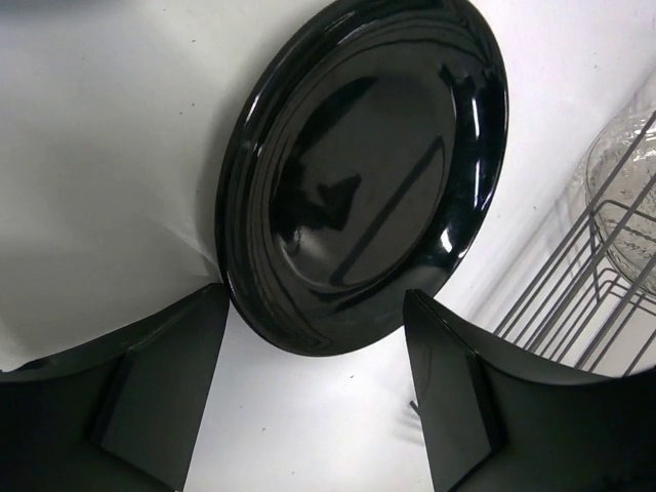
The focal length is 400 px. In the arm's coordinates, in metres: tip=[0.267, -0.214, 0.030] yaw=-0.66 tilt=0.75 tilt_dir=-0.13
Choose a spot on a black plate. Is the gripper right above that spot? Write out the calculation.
Black plate: at (361, 169)
Spot straight below the gripper: (292, 279)
Gap right in the image ≈ 0.035 m
Gap up in the image ≈ 0.036 m
Image right, in the arm's axes = (cos(yaw), sin(yaw)) = (cos(-0.66), sin(-0.66)) = (0.790, -0.613)
Image up, in the arm's axes = (-sin(yaw), cos(yaw)) = (0.613, 0.790)
Move = gap right × image right + gap up × image up = 0.035 × (0.790, -0.613) + 0.036 × (0.613, 0.790) = (0.050, 0.007) m
Goal = tip + move = (0.267, -0.214) + (0.050, 0.007) = (0.317, -0.207) m
Distance to move = √(0.050² + 0.007²) = 0.050 m
Lined up (within 0.02 m)? 0.050 ≥ 0.02, so no
